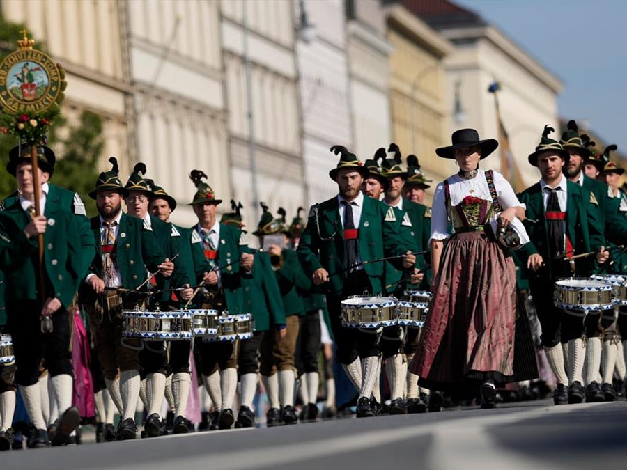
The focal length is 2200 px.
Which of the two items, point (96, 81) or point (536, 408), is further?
point (96, 81)

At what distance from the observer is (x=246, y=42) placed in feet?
228

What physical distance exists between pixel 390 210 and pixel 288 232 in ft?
26.7

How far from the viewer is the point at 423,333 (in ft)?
56.5

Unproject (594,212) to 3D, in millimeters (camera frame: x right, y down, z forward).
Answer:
(2445, -194, 19160)

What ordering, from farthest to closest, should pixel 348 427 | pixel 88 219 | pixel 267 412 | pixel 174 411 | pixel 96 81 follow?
pixel 96 81
pixel 267 412
pixel 174 411
pixel 88 219
pixel 348 427

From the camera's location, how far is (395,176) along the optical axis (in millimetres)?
21903

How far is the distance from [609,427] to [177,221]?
5057 cm

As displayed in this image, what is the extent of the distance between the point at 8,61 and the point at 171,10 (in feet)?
154

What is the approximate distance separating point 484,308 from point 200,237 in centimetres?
500

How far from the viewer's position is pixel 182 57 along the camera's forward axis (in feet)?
211

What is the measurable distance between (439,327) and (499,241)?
84 cm

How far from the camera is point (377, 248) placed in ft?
63.1

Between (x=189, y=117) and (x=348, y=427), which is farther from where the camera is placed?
(x=189, y=117)

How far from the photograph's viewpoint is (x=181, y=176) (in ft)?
208

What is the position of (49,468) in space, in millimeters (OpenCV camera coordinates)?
(-1243, 1100, 10365)

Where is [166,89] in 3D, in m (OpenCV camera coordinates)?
(-4.17, -4.14, 62.74)

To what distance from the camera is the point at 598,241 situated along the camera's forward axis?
1905 cm

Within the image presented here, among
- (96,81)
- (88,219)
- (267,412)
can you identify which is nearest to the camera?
(88,219)

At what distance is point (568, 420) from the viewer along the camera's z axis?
11.5 m

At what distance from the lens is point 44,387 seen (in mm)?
17776

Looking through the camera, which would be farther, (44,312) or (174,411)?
(174,411)

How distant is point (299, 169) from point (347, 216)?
5780 cm
